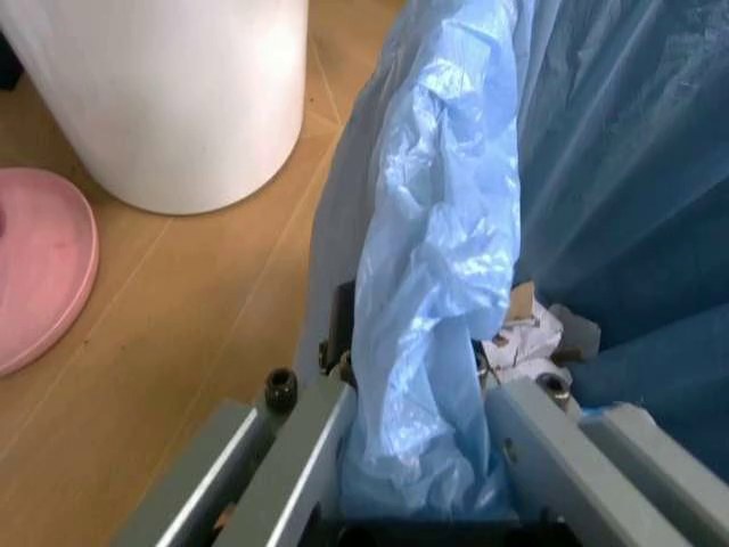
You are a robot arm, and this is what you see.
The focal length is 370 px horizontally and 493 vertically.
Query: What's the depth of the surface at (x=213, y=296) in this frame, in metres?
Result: 0.485
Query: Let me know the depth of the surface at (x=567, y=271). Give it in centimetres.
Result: 23.1
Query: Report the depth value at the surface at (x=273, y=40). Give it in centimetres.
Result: 41.8
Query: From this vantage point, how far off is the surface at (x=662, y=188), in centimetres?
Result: 18.2
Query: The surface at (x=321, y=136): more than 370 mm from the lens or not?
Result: Yes.
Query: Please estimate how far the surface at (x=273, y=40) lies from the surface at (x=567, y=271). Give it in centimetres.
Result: 35.6
